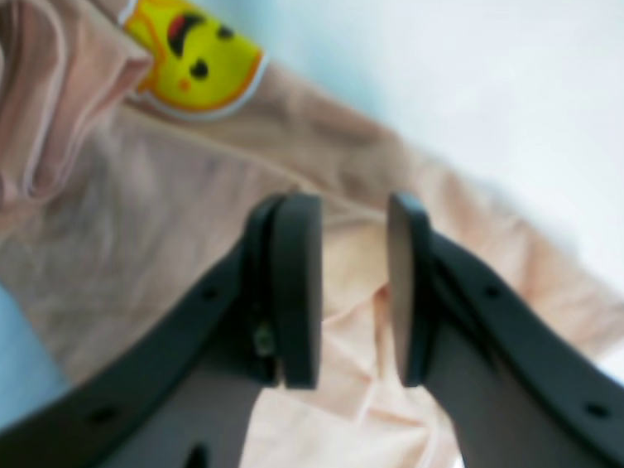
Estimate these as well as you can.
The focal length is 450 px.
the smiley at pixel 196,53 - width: 7 cm.
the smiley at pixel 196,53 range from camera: 22 cm.
